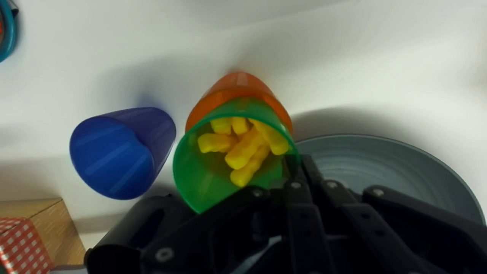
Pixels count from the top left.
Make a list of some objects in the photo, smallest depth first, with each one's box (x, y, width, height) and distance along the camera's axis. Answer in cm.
yellow gummy candy: [225, 127, 39, 42]; 18.5 cm
yellow gummy candy: [197, 133, 40, 20]; 18.7 cm
yellow gummy candy: [210, 118, 22, 17]; 18.9 cm
yellow gummy candy: [230, 144, 40, 43]; 18.9 cm
yellow gummy candy: [231, 117, 19, 18]; 19.3 cm
teal plastic object: [297, 135, 188, 90]; 27.4 cm
blue plastic cup: [70, 107, 106, 93]; 29.7 cm
red checkered cardboard box: [0, 199, 85, 75]; 32.4 cm

